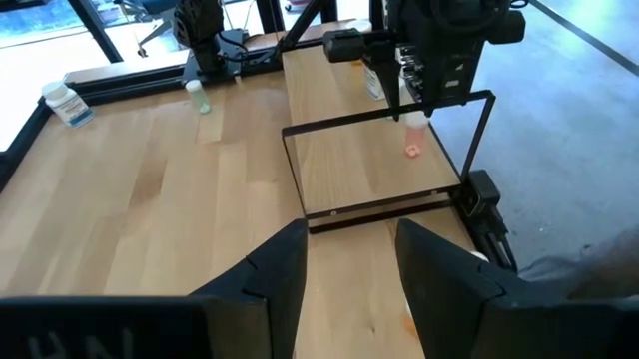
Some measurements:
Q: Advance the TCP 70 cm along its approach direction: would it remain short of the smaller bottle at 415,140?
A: No
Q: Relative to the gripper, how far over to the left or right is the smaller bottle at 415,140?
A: Right: 11.1 cm
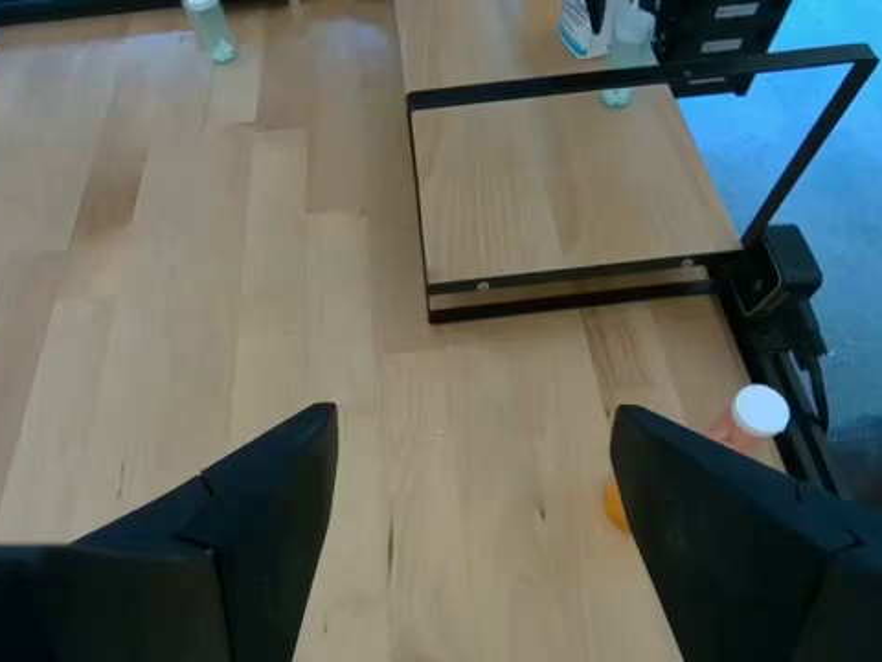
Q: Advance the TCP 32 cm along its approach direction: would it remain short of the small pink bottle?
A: No
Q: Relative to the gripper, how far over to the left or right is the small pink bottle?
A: Right: 15.8 cm
